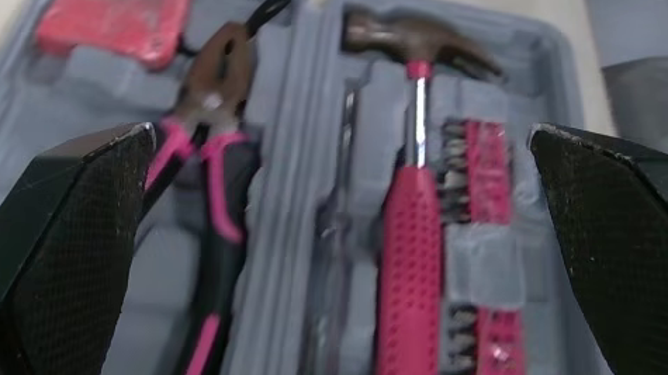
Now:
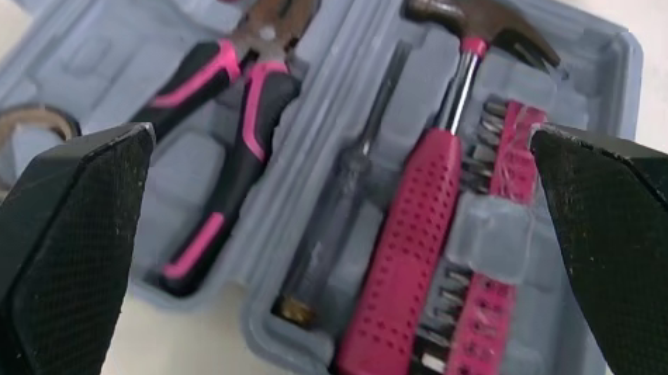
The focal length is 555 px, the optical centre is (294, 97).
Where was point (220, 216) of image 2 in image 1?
[214, 318]
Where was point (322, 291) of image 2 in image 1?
[337, 368]
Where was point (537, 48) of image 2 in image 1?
[478, 59]
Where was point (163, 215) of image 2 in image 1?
[150, 333]
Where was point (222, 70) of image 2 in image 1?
[176, 153]
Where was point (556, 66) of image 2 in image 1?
[499, 74]
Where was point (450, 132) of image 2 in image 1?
[419, 165]
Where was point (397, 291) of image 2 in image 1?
[412, 349]
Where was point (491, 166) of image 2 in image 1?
[465, 191]
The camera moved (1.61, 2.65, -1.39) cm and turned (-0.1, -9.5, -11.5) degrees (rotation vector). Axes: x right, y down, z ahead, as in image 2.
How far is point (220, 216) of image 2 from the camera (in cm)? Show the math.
In image 1: (214, 318)
Lens distortion: small
With the camera's turn undone = (214, 318) rotated by (0.1, 9.5, 11.5) degrees = (264, 302)
Disparity in y = 302 - 216 = 86 px
Pixels from centre = 302 - 97 = 205 px
Depth = (focal length · move down - pixels from centre · move ahead) / disparity = (555 · 2.65 - 205 · (-1.39)) / 86 = (1470.75 - (-284.95)) / 86 = 1755.7 / 86 = 20.4 cm
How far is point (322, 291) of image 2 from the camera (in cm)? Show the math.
In image 1: (337, 368)
Lens distortion: small
With the camera's turn undone = (337, 368) rotated by (0.1, 9.5, 11.5) degrees = (374, 384)
Disparity in y = 384 - 291 = 93 px
Pixels from centre = 384 - 97 = 287 px
Depth = (focal length · move down - pixels from centre · move ahead) / disparity = (555 · 2.65 - 287 · (-1.39)) / 93 = (1470.75 - (-398.93)) / 93 = 1869.68 / 93 = 20.1 cm
